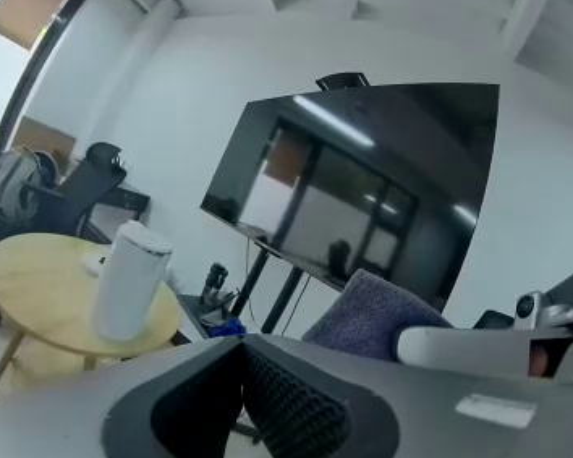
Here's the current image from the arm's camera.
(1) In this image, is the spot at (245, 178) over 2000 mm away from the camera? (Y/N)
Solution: N
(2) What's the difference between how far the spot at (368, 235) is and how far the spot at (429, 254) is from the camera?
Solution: About 117 mm.
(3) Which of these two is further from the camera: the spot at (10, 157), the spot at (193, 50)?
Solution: That's the spot at (193, 50).
